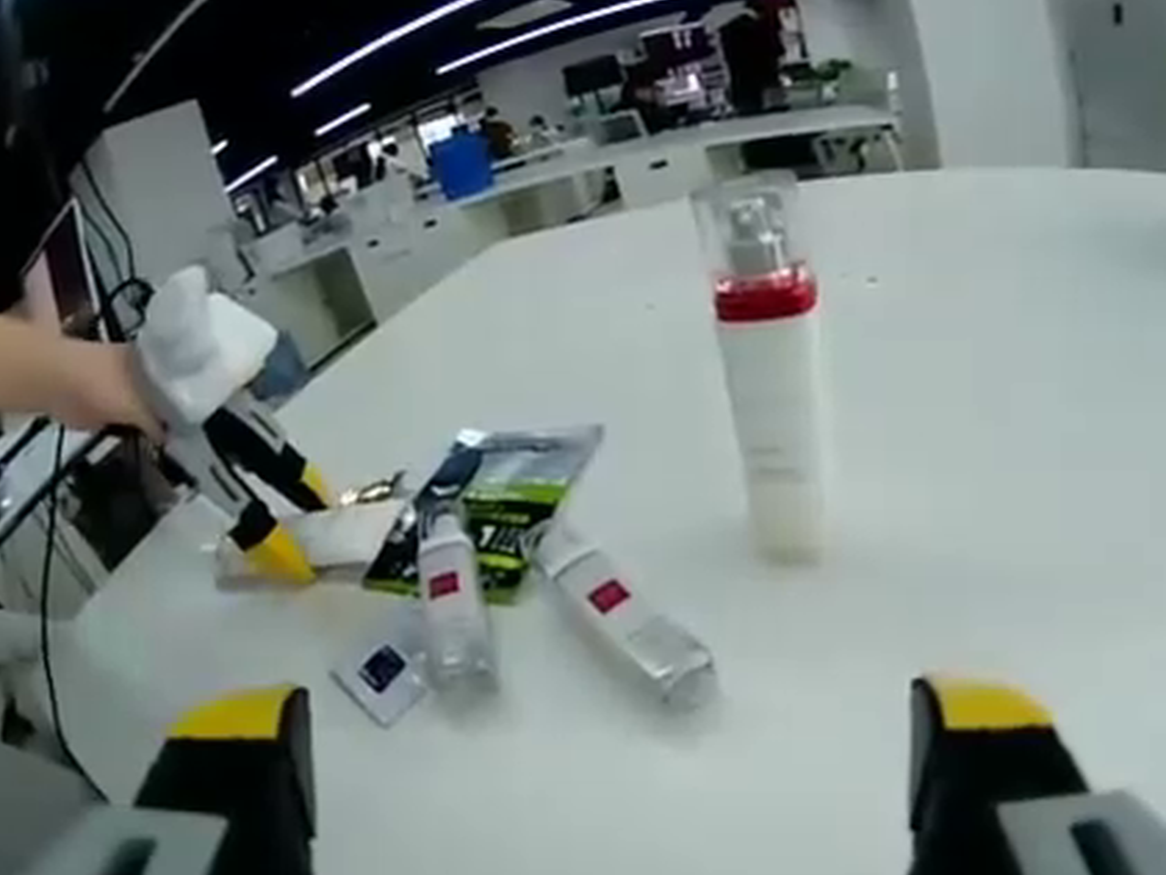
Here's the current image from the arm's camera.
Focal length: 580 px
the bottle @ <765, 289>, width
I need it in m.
~0.035 m
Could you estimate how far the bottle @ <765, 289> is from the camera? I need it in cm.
~19.3 cm
